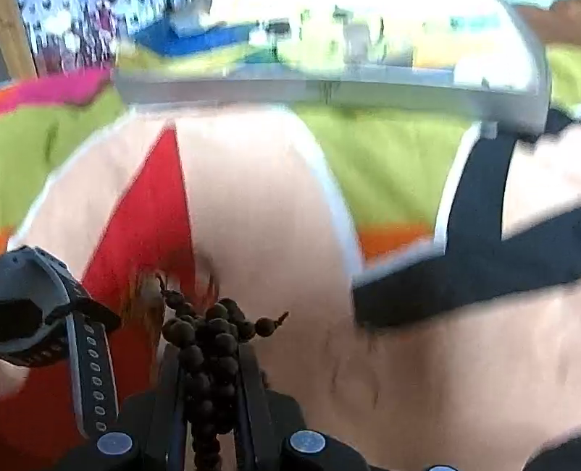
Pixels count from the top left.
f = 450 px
Please determine how far apart pixel (520, 421) and pixel (509, 399) are. I need it in cm.
Answer:
1.5
Please determine how far apart pixel (97, 268) and pixel (13, 41) are. I need it in cm.
Answer:
162.3
Please determine how far apart pixel (322, 468) and pixel (261, 87) are. I need it in cm.
Answer:
28.8
Check if pixel (322, 468) is closer to camera than pixel (520, 421). Answer yes or no.
Answer:
yes
Need depth of pixel (97, 268) from the camera. I need it in cm.
Answer:
30.1
Give me the range from the camera to pixel (261, 87). I need it in cm.
Answer:
31.3
